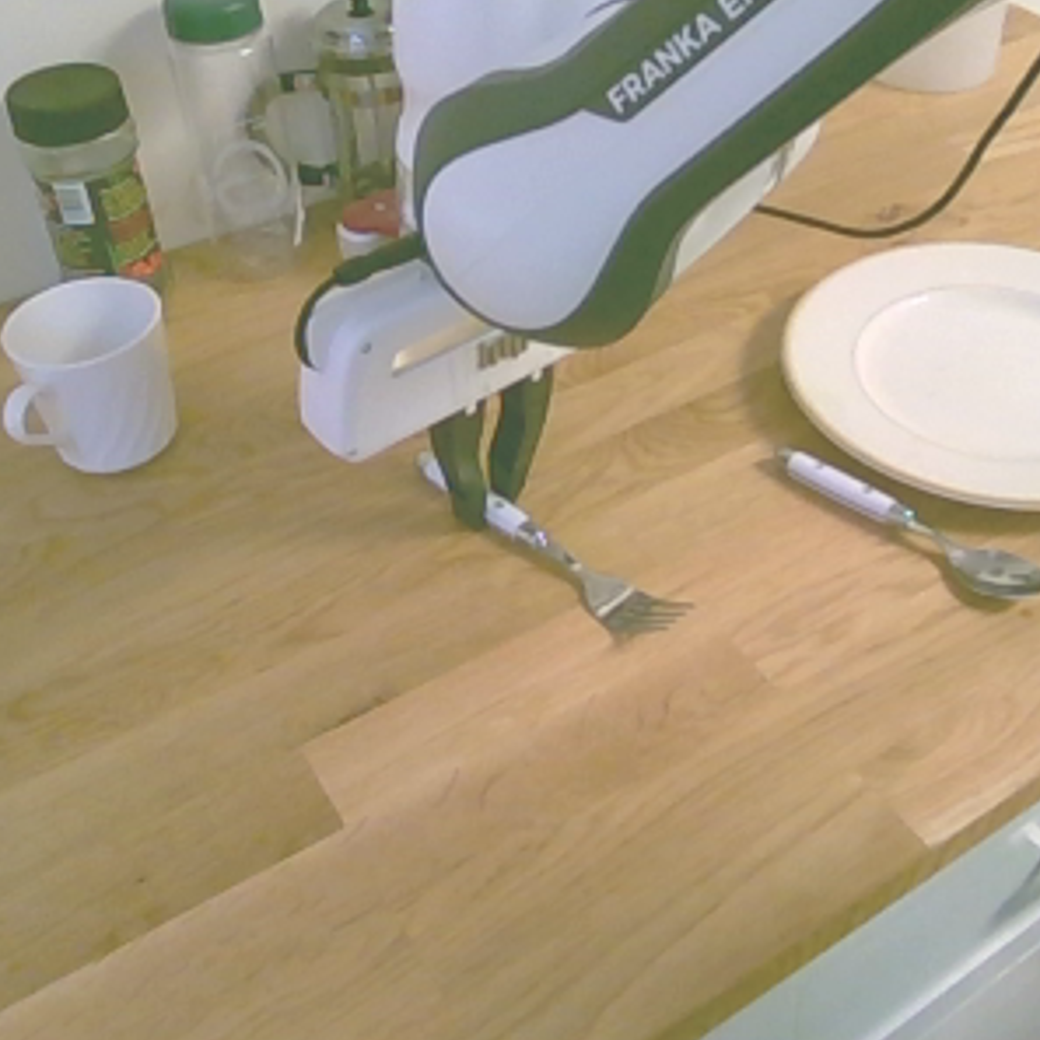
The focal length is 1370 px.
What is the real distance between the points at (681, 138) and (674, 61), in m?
0.023
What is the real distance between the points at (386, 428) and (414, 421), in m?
0.016
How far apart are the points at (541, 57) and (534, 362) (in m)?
0.225
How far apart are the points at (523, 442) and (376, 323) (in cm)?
15.2
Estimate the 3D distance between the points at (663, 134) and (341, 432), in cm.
25.4
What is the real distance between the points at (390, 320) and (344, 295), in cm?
2.2
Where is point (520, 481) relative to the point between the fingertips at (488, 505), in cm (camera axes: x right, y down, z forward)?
1.8, -1.4, -1.1
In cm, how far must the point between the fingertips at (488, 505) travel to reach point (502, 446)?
3.7
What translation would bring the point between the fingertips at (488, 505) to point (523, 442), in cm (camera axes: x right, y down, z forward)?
2.1, -3.6, -2.8
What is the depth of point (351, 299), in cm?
58.0
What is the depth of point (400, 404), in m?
0.615
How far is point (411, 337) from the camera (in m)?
0.597
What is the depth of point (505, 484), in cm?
73.5
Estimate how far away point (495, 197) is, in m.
0.436
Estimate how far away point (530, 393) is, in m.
0.691
